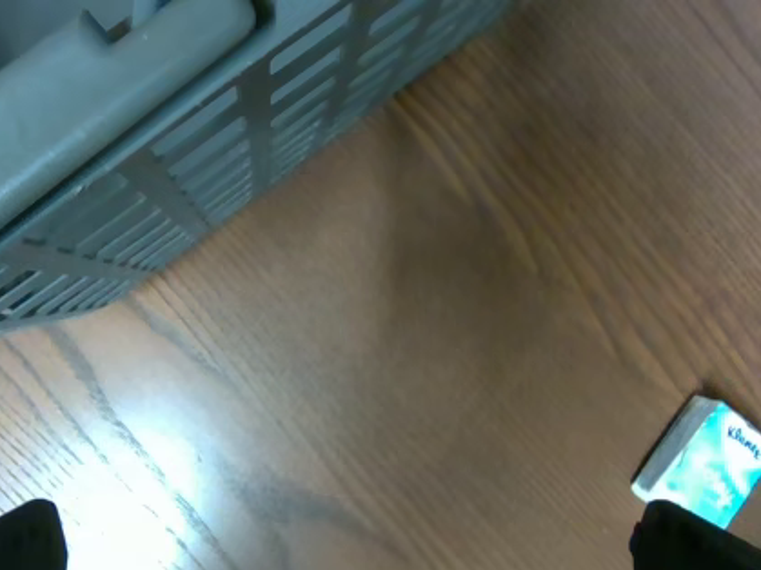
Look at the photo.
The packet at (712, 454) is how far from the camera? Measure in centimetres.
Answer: Approx. 34.7 cm.
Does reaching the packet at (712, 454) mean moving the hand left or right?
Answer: Right.
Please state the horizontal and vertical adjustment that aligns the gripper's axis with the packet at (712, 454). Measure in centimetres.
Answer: Right by 21.9 cm, then down by 14.8 cm.
